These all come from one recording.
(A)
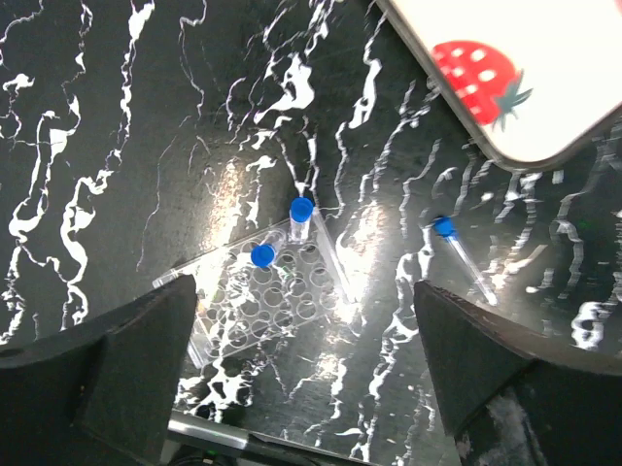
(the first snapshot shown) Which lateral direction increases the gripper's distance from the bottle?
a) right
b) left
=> b
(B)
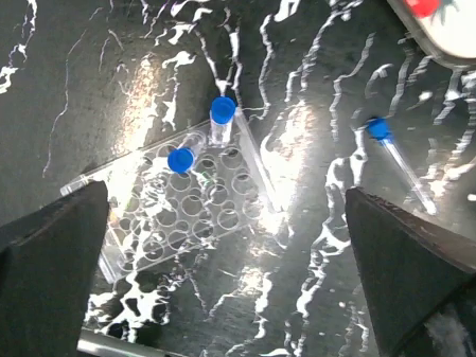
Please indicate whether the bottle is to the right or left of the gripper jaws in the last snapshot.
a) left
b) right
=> b
